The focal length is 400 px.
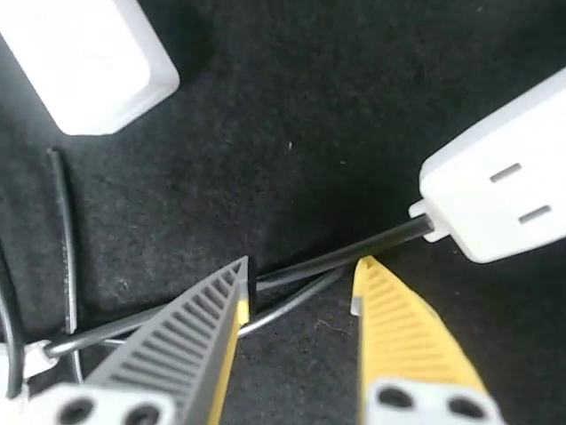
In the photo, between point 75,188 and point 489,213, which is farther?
point 75,188

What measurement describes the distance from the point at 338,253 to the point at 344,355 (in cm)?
3.7

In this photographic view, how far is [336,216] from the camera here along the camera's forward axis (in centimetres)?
11.7

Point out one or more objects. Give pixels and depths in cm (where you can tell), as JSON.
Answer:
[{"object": "white outlet socket", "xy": [501, 190], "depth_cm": 9.2}, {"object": "black cord", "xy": [355, 252]}, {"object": "dark table", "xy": [292, 115], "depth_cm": 11.0}]

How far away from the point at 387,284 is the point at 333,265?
1.6 centimetres

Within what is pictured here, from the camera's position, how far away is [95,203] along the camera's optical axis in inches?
4.88

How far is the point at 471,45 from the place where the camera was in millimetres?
100

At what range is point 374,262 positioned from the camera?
0.118m

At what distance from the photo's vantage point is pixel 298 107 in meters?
0.109

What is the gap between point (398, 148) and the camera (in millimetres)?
110

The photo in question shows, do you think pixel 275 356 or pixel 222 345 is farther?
pixel 275 356

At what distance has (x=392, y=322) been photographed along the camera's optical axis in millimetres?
106

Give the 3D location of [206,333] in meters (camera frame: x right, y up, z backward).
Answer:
(-0.018, -0.028, -0.094)

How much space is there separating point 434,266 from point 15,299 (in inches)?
5.41

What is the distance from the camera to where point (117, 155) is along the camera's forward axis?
0.389 ft

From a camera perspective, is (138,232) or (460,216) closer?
(460,216)

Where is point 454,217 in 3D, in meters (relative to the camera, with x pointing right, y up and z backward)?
(0.042, -0.001, -0.100)

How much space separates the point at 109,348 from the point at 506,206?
0.129 m
